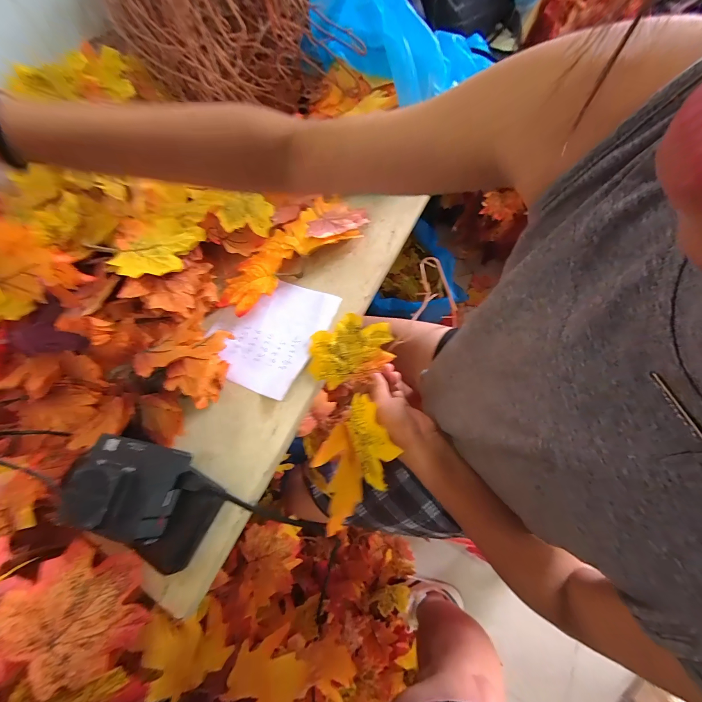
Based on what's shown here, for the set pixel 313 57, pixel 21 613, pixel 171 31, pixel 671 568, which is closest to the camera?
pixel 671 568

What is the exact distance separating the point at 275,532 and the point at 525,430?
41.7 cm

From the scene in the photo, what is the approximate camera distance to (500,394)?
20.4 centimetres

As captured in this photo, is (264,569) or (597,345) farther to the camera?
(264,569)

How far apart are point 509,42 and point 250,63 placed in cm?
47.3

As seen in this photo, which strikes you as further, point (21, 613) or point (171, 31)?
point (171, 31)

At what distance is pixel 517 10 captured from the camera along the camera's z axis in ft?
1.78

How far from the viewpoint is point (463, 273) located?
1237 mm

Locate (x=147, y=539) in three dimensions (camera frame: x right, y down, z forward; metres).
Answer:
(-0.164, 0.152, 0.244)

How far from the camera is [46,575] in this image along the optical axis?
8.79 inches

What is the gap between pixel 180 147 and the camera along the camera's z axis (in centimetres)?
21.4

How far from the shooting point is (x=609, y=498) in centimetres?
13.7

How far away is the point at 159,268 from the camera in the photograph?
1.077ft

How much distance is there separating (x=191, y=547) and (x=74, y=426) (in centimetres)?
19.0

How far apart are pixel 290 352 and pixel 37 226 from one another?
0.938 feet

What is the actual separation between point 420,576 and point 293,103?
1.10m

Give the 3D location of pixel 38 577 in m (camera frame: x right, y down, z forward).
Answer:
(-0.227, 0.165, 0.221)

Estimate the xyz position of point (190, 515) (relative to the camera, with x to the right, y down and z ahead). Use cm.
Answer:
(-13.9, 14.2, 26.2)

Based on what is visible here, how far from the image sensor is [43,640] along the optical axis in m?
0.21

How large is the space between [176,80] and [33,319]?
0.37m

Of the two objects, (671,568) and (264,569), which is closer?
(671,568)

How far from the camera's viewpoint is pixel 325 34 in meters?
0.39

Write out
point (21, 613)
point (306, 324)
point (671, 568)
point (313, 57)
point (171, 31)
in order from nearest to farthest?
point (671, 568)
point (21, 613)
point (306, 324)
point (171, 31)
point (313, 57)
